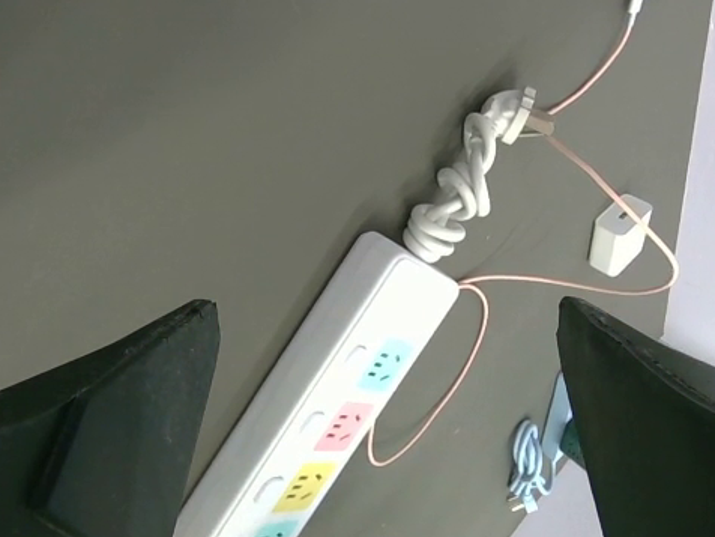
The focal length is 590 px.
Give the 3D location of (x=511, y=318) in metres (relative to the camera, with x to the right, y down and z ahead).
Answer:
(0.133, 0.043, 0.506)

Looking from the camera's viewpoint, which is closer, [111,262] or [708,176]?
[111,262]

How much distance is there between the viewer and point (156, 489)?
11.4cm

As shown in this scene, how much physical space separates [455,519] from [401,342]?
444 mm

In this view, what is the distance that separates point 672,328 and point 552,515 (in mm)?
380

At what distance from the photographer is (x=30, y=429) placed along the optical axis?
0.246 feet

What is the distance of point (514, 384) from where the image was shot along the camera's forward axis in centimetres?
59.9

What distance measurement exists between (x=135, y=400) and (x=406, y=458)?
1.406 feet

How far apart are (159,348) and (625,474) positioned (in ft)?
0.292

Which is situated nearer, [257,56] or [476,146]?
[257,56]

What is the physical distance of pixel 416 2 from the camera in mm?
256

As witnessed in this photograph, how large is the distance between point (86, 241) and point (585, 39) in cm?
32.0

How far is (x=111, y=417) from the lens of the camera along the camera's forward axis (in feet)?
0.314

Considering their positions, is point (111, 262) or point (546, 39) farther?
point (546, 39)

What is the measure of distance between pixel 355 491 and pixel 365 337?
0.679 feet

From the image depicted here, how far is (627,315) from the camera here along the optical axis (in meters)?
0.775

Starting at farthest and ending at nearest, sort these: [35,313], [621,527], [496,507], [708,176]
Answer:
[496,507] > [708,176] > [35,313] > [621,527]

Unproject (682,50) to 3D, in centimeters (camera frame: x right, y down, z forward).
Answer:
(28.0, -18.7, 48.1)

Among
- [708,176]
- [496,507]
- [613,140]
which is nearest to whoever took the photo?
[613,140]

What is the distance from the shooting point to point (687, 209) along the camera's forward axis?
2.360 ft

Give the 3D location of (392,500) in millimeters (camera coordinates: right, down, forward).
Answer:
(32, 204, 527)

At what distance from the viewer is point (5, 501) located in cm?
7.1

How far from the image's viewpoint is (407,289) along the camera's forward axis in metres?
0.311
